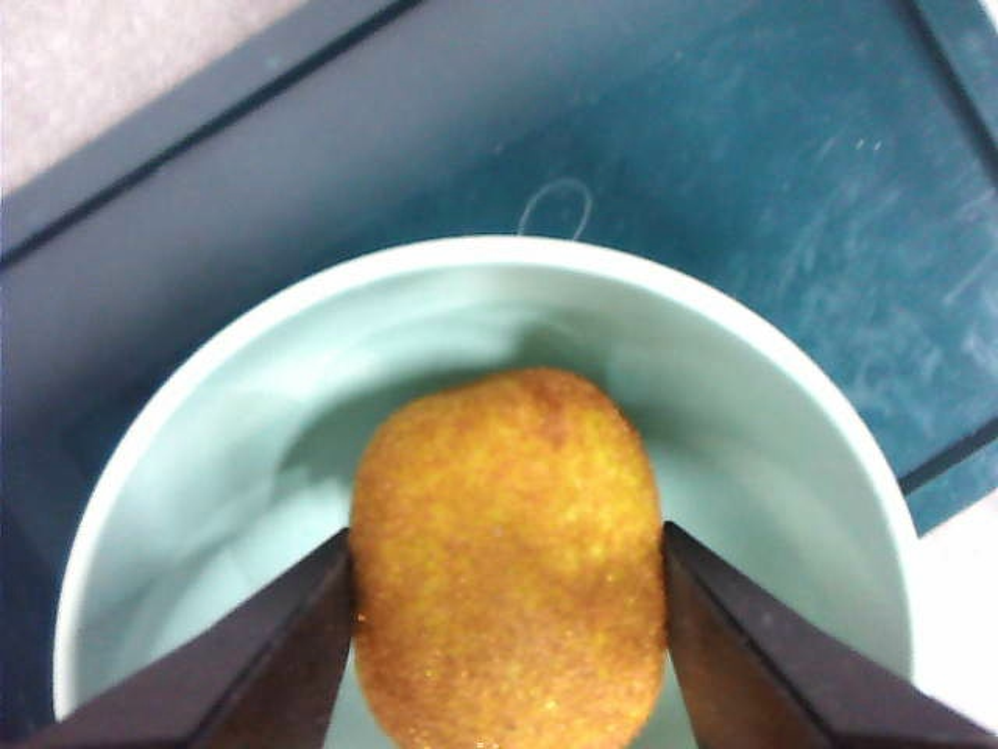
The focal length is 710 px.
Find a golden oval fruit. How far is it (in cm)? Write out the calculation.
Position in the image: (507, 560)
Edges: (354, 567), (661, 554)
Apparent size = sqrt((661 - 354)^2 + (567 - 554)^2) = 307 px
Real size ≈ 4.8 cm
Depth = focal length * real size / apparent size = 710 * 4.8 / 307 = 11.1 cm
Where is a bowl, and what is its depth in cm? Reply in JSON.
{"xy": [205, 437], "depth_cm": 10.6}
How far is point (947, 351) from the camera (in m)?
0.16
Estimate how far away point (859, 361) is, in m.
0.16
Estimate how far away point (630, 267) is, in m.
0.10
